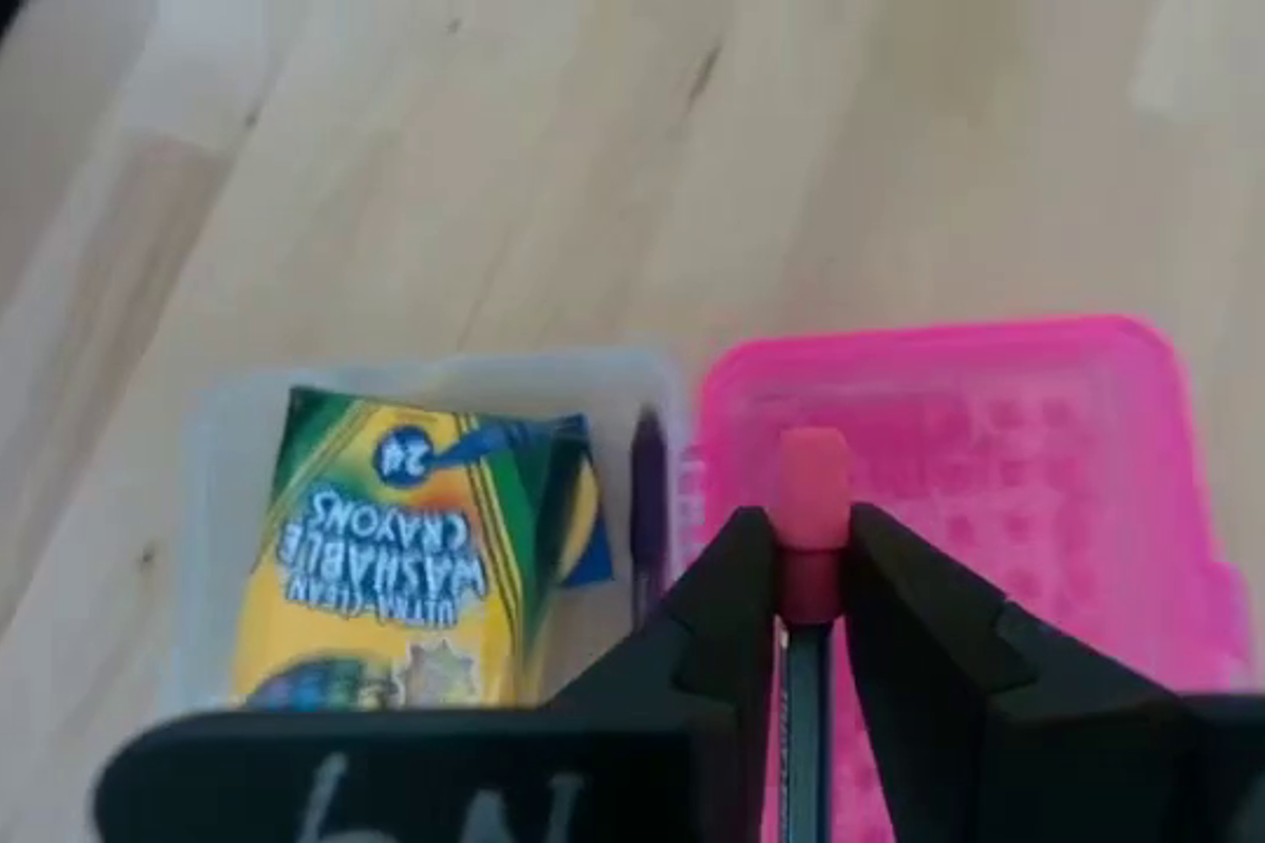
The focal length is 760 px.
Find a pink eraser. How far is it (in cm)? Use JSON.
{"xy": [814, 499], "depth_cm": 9.9}
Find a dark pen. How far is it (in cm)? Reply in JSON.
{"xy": [652, 457], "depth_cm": 21.5}
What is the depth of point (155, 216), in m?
0.246
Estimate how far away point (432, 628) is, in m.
0.181
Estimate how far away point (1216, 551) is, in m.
0.238
